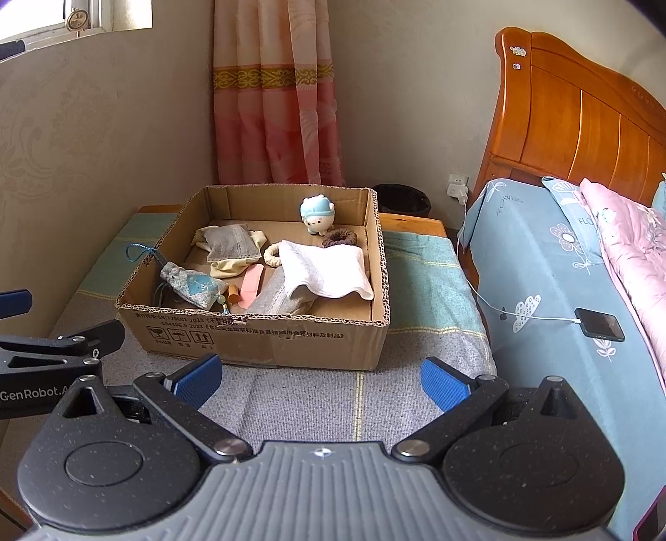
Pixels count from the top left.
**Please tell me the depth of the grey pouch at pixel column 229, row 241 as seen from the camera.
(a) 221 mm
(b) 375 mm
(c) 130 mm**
(b)

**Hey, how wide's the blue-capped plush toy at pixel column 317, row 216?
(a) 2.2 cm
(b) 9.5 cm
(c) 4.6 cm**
(c)

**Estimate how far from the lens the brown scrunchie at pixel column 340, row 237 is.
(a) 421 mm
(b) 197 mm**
(a)

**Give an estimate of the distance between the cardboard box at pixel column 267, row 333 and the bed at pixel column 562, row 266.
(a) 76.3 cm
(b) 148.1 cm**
(a)

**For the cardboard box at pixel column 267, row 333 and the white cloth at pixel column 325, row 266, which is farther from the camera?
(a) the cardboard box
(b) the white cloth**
(b)

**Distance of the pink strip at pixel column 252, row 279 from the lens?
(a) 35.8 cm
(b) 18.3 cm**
(a)

